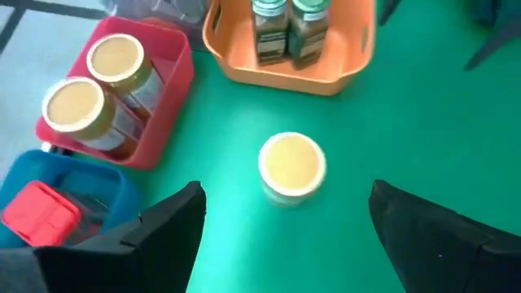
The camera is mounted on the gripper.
When the pink bin located at [164, 41] and the tan-topped jar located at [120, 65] are compared, the object closer to the robot's fingertips is the tan-topped jar.
the depth move for the orange bin located at [344, 35] to reach the tan-topped jar, relative to the camera, is closer
Left/right direction to push the pink bin located at [164, 41] to the orange bin located at [344, 35]: right.
Moving the orange bin located at [344, 35] over to the blue bin located at [80, 177] requires a horizontal shift in the frame to the left.
The vertical direction in the image that takes the gripper away from the orange bin located at [344, 35] is down.
